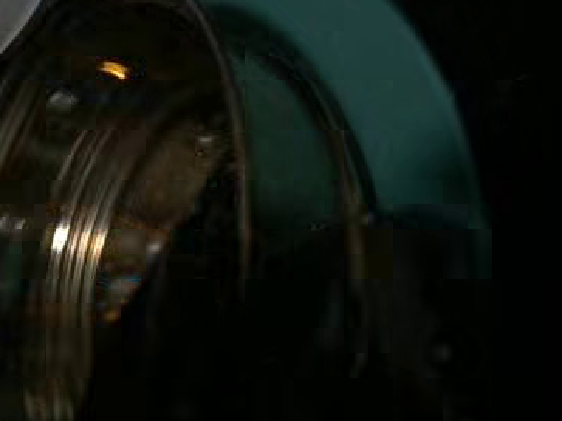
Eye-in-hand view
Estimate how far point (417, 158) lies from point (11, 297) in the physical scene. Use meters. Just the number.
0.16
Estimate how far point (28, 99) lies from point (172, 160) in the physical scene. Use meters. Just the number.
0.05
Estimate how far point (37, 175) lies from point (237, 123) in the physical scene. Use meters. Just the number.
0.12
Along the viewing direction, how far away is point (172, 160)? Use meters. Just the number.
0.19
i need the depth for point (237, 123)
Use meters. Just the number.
0.10
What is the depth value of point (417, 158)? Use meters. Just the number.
0.13
